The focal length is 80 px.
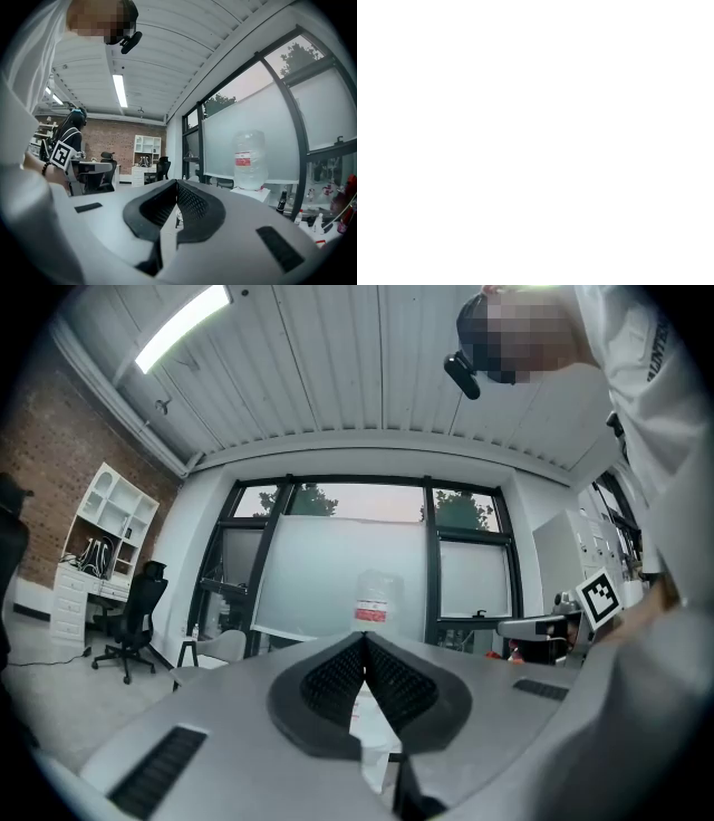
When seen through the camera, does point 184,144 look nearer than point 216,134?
No

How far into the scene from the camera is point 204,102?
6.604 ft

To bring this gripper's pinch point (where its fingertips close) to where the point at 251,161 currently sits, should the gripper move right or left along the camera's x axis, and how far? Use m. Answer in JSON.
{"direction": "right", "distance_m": 0.507}

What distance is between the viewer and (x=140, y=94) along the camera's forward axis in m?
2.16

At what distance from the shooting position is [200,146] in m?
1.88

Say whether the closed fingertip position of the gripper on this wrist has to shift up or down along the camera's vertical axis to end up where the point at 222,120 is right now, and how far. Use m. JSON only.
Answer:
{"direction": "up", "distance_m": 0.406}

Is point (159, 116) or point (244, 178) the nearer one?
point (244, 178)

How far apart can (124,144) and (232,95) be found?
12.039ft

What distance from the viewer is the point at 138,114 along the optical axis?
129.99 inches

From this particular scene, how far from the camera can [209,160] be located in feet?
5.50

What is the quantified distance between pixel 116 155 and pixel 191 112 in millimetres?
3153

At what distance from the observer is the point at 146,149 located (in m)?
3.06

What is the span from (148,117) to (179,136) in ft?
5.92

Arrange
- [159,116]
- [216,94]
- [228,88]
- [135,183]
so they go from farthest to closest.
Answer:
1. [159,116]
2. [135,183]
3. [216,94]
4. [228,88]

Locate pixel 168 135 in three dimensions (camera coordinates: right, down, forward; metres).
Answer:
(-0.421, -0.188, 3.418)

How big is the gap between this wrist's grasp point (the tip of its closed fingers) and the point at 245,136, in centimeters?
64.1

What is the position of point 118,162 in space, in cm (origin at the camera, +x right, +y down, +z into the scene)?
(-228.7, 84.9, 277.2)

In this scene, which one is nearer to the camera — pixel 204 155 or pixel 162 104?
pixel 204 155

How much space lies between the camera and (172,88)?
2021mm

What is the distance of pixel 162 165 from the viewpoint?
2.14 m

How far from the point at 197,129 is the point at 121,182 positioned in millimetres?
3285

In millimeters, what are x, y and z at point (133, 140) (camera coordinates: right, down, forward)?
(-1791, 18, 3135)

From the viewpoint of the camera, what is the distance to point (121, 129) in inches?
118.72

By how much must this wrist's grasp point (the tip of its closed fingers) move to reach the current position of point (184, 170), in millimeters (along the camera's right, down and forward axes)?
(210, 913, 2461)

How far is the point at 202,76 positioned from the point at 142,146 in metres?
2.85

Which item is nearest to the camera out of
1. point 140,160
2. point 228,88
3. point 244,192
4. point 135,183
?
point 244,192

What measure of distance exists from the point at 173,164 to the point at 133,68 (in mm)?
2757
